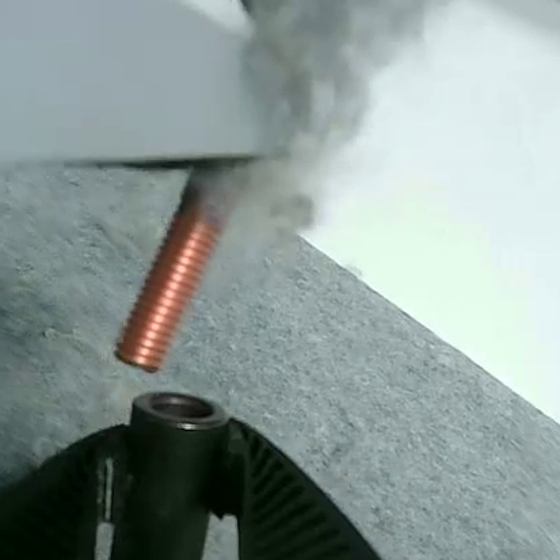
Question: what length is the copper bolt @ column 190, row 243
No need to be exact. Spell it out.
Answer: three centimetres

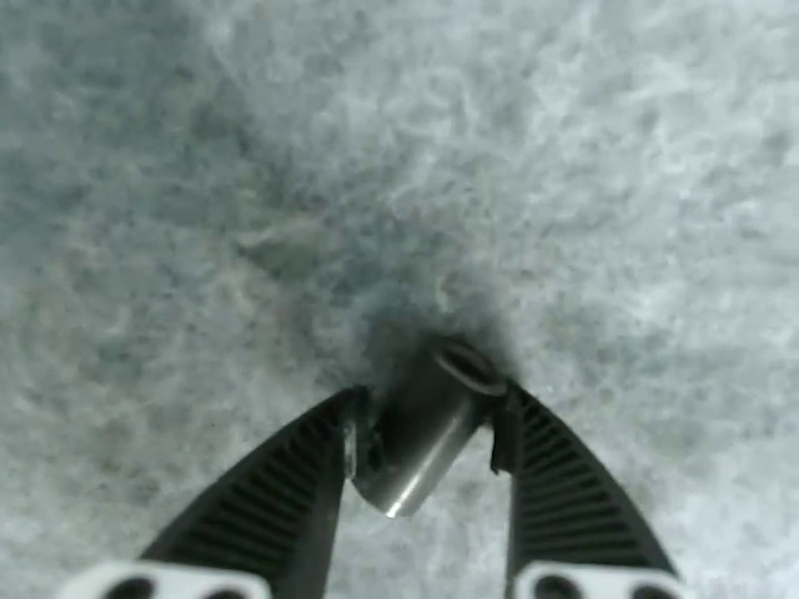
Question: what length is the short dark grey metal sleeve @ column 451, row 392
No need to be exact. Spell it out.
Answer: four centimetres

